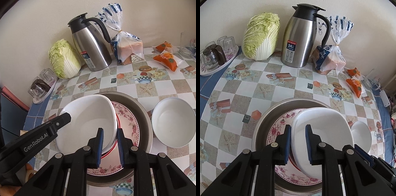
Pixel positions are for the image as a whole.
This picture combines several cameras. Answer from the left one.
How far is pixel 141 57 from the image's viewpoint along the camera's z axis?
323 millimetres

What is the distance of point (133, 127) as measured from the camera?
17.4cm

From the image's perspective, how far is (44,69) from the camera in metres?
0.620

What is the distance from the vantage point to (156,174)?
0.041 metres

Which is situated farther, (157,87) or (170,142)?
(157,87)

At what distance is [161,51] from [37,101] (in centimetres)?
80.7

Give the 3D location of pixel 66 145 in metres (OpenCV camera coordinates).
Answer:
(-0.053, 0.075, 0.131)

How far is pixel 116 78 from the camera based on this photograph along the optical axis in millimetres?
337

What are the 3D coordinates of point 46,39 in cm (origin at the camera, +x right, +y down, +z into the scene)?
(-32.8, -36.3, 42.1)

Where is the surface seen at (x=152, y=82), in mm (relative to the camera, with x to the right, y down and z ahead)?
(174, -54, 264)

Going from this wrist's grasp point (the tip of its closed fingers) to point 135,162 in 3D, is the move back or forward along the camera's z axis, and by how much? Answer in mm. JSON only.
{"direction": "back", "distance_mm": 71}

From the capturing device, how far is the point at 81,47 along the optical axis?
339 mm

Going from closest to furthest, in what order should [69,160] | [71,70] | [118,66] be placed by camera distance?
[69,160]
[118,66]
[71,70]

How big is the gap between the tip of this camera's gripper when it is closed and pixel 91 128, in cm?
4.5

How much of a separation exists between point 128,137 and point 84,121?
0.101 meters

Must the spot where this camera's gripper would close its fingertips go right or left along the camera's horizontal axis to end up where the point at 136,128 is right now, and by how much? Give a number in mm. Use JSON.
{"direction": "right", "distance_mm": 60}

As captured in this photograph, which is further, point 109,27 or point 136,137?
point 109,27

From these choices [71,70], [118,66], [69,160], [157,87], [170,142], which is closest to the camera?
[69,160]

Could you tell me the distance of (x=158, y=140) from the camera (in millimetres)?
167

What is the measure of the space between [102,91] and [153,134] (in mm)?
221

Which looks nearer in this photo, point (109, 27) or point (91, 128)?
point (91, 128)

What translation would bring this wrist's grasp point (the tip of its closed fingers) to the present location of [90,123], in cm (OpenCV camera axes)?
(-3.0, -0.1, 4.0)

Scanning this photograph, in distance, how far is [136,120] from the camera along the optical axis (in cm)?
17.0

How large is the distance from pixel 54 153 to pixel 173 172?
356mm

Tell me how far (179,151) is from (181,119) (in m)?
0.079

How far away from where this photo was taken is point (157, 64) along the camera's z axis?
11.69 inches

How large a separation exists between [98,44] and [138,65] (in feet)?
0.598
